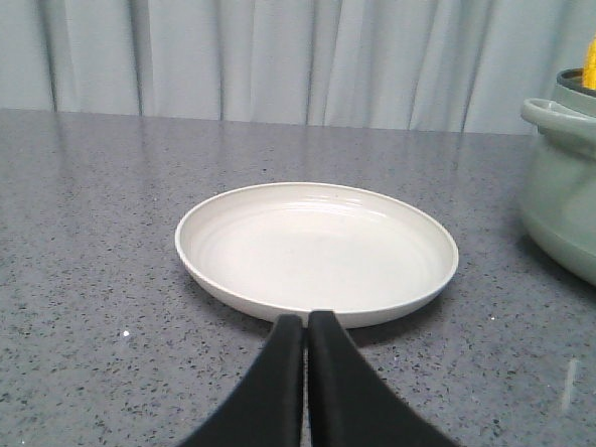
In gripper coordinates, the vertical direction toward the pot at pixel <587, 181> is down.
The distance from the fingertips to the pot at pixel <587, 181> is 0.283 meters.
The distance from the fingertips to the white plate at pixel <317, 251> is 0.256 meters.
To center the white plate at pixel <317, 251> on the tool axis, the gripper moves 0.015 meters to the right and 0.088 meters down.
